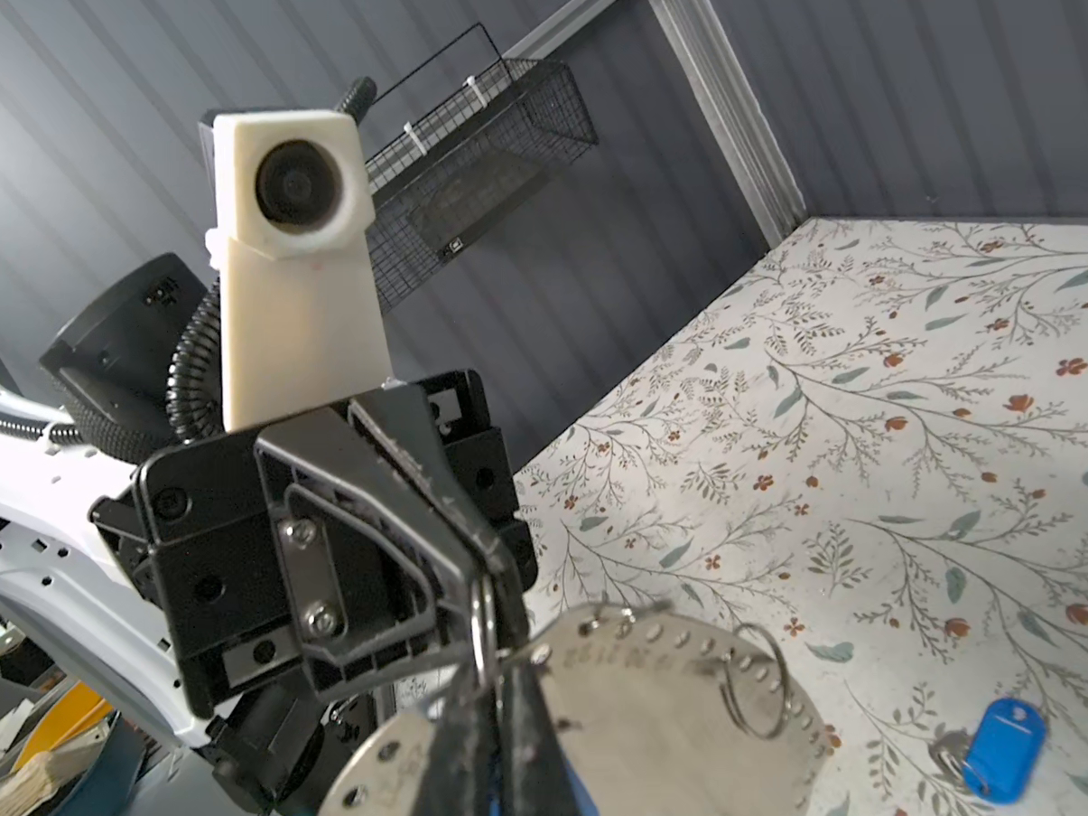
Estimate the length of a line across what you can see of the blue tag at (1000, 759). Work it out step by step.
True span ≈ 4.7 cm
Edges: (984, 798), (1025, 702)
Span in pixels = sqrt((1025 - 984)^2 + (798 - 702)^2) = 104 px
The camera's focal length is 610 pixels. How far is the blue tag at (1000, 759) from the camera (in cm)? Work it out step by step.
Depth = focal length * true span / span in pixels = 610 * 4.7 / 104 = 27.6 cm
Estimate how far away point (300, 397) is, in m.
0.168
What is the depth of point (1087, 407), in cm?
38.3
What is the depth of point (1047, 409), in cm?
39.9
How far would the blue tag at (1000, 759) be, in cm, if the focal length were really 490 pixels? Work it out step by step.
Depth = focal length * true span / span in pixels = 490 * 4.7 / 104 = 22.1 cm
